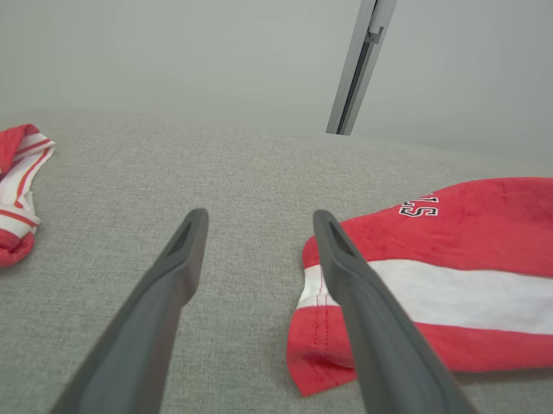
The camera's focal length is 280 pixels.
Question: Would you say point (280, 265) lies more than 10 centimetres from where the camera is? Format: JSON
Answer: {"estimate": true}

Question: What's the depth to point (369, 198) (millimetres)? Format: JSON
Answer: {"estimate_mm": 283}

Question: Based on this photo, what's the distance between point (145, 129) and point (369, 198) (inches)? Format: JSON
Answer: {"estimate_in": 11.3}

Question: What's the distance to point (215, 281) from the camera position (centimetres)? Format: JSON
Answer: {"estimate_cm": 18.7}

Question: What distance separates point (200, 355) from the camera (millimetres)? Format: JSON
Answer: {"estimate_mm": 153}

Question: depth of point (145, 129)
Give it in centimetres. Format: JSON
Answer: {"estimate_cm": 35.5}

